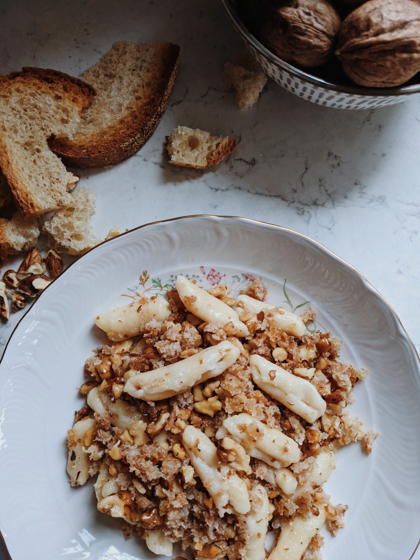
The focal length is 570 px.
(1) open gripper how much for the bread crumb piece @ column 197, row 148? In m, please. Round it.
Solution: 0.02
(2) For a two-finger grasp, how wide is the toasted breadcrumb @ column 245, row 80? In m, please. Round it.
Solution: 0.02
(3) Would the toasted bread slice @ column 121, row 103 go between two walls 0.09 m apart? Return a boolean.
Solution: true
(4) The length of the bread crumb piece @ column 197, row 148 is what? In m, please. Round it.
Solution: 0.04
